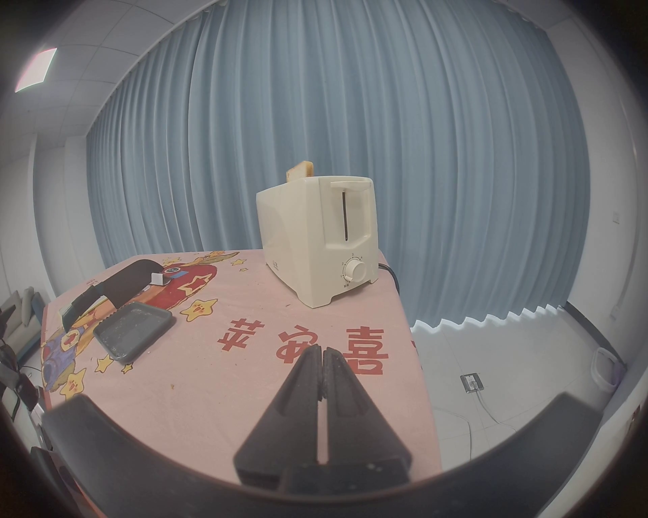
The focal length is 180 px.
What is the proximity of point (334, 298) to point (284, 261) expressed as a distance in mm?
88

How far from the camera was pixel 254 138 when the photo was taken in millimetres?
822

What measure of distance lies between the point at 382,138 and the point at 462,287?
3.277 ft

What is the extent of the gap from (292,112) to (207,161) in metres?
0.634

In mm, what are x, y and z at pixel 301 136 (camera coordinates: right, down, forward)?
(-114, -631, 784)

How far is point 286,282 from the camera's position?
0.876 feet

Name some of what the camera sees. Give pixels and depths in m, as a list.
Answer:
- toaster (320, 240): 0.200 m

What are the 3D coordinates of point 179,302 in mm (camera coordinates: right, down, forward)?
(-250, 76, 245)

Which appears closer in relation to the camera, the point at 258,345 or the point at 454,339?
the point at 258,345

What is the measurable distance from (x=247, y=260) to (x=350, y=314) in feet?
1.042

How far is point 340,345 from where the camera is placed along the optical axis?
16.3cm

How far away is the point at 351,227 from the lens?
222 mm

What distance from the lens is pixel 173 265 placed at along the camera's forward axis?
433mm

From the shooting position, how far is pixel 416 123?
0.677 metres

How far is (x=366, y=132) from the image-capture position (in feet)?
2.496

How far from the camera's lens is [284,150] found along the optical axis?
0.826 meters

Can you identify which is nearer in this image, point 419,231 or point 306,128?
point 306,128

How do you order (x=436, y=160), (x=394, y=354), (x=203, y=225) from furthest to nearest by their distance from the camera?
(x=203, y=225) → (x=436, y=160) → (x=394, y=354)
